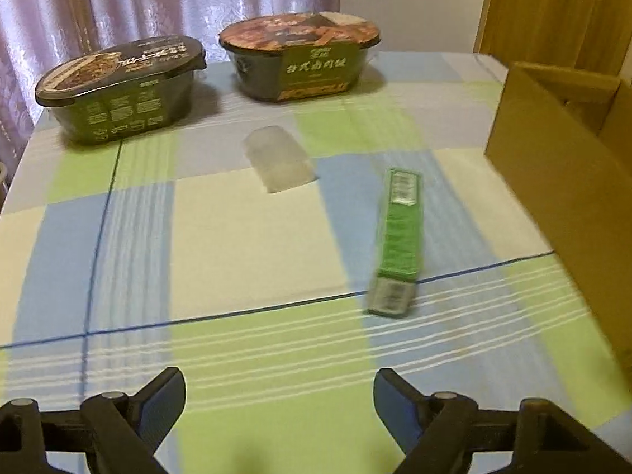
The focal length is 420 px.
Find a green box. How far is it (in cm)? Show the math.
Position in the image: (398, 240)
Opposite edges: (378, 240), (423, 247)
Size in the image = sqrt((423 - 378)**2 + (247 - 240)**2) = 46 px
Real size ~ 3.3 cm
Depth = focal length * real size / size in the image = 420 * 3.3 / 46 = 30.1 cm
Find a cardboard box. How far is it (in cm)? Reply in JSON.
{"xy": [587, 209], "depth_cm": 29.1}
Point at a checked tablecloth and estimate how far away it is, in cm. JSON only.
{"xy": [234, 231], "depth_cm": 36.8}
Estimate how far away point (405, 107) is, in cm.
49.9
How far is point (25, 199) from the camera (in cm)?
40.5
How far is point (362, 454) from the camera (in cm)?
24.6
